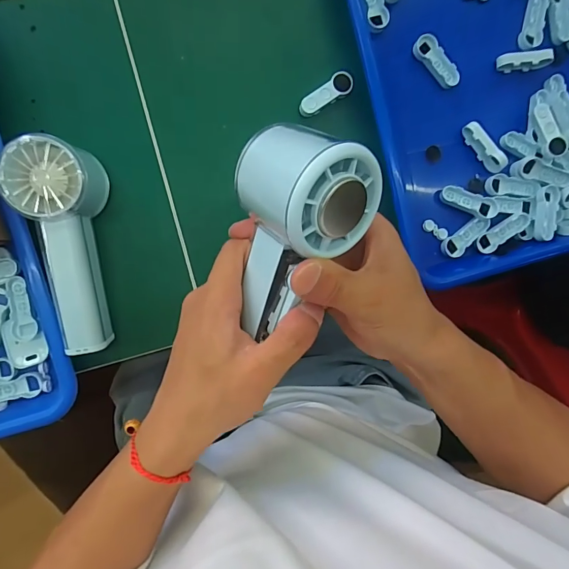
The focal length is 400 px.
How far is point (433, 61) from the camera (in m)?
0.345
